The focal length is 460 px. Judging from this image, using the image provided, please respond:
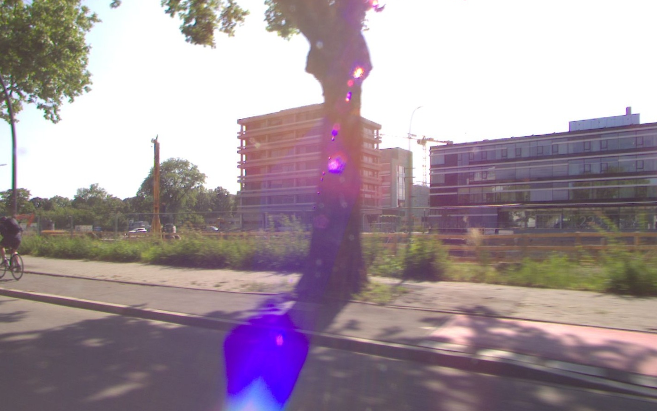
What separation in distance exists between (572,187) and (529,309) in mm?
83280

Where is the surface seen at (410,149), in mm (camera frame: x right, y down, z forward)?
(2230, -1460, 12754)

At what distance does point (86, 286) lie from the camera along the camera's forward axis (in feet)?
34.9

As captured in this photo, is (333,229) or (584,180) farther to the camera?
(584,180)

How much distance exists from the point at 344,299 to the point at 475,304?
2242 millimetres

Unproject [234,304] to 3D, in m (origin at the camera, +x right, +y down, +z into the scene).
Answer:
(-1.73, 1.74, 8.25)

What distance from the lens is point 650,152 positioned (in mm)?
75679

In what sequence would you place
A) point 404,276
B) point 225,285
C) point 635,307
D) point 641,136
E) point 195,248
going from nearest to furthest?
1. point 635,307
2. point 225,285
3. point 404,276
4. point 195,248
5. point 641,136

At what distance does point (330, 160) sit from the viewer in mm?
8963

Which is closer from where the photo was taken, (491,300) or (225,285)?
(491,300)

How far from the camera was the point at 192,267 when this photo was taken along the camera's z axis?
15.0 m

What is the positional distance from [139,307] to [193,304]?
93 centimetres

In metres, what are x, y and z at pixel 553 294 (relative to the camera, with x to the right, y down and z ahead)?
(4.46, 1.71, 9.32)

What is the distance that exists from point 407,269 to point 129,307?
6846mm

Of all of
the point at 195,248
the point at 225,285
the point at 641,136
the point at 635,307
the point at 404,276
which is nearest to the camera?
the point at 635,307

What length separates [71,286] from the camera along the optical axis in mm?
10706

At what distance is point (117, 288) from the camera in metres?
10.4

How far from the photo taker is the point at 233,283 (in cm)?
1088

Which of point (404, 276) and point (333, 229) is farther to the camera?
point (404, 276)

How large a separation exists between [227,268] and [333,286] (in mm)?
6556

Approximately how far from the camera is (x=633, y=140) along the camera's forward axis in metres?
81.9

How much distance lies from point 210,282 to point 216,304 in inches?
114

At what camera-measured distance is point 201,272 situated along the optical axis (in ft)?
44.2
